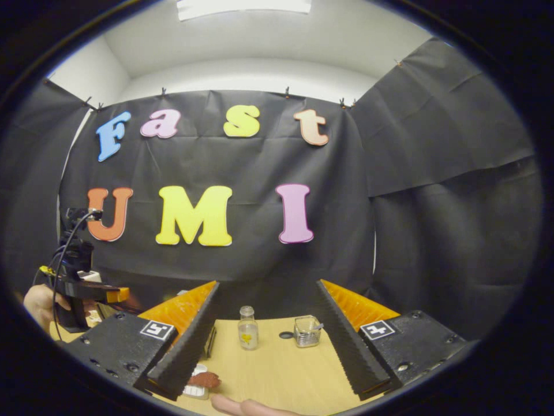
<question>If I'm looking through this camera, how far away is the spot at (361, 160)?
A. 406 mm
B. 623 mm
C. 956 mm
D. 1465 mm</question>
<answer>C</answer>
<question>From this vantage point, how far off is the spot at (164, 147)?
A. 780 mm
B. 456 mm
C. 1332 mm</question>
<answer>A</answer>
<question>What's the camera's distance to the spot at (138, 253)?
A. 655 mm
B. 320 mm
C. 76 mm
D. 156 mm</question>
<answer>A</answer>
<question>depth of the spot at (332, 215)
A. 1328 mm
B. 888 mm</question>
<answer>B</answer>
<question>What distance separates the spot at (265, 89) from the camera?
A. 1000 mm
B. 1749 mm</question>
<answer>A</answer>
